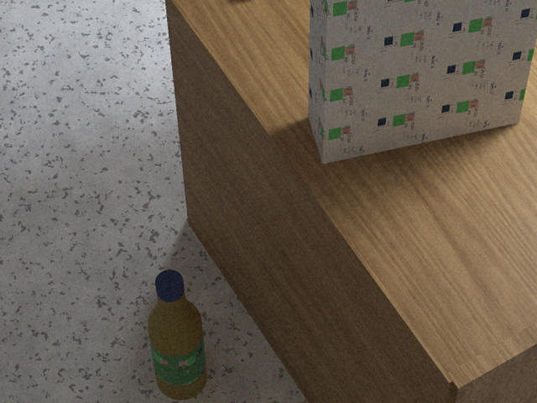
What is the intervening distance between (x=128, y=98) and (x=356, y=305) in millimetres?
677

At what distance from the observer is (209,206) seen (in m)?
1.89

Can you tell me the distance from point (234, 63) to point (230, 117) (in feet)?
0.23

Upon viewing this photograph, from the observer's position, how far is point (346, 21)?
53.21 inches

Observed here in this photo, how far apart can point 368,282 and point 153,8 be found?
0.83 m

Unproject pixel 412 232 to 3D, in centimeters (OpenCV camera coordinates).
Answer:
(13.1, 2.9, 149.0)

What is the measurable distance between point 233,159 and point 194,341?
224mm

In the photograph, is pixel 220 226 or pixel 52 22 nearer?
pixel 220 226

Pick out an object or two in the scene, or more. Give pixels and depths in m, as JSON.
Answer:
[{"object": "bottle", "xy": [176, 340], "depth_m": 1.781}]

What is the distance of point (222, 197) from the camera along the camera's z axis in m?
1.82

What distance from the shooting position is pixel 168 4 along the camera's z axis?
5.417 ft

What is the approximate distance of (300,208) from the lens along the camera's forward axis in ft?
5.14

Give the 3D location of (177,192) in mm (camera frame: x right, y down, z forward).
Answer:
(-114, -11, 2053)

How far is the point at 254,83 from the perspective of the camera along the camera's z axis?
1.58m

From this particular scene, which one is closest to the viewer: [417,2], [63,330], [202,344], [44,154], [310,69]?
[417,2]

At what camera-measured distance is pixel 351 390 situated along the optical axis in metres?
1.71

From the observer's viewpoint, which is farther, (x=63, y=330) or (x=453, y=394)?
(x=63, y=330)

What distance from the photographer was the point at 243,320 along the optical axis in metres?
1.96
